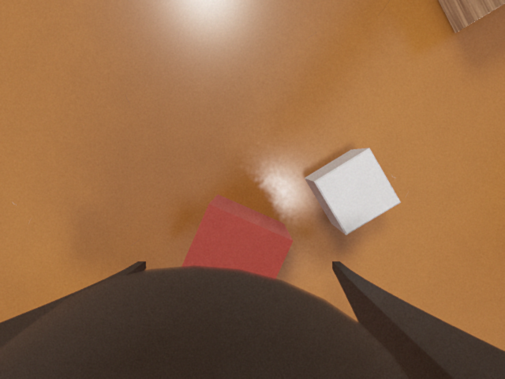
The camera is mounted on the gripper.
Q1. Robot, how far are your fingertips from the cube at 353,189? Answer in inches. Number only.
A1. 2.6

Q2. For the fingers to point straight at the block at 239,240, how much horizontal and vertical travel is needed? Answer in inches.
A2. right 0.0, up 0.6

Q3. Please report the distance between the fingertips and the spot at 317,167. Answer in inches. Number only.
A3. 2.8

